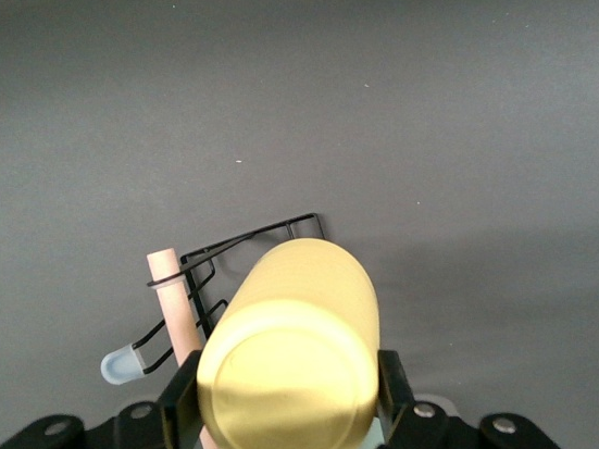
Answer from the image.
Input: Distance between the spot at pixel (596,303) and the spot at pixel (514,382) please
In mm, please.
Output: ~98 mm
Input: What is the distance between the spot at pixel (234,46) and the spot at pixel (576,387), measured point to point? In mm, please.
Output: ~427 mm
Input: Check whether the distance from the camera to the spot at pixel (186,200) exceeds 300 mm. Return a boolean.
Output: true
Input: Camera-to-spot at pixel (596,303) range? In mm, please.
Output: ~354 mm
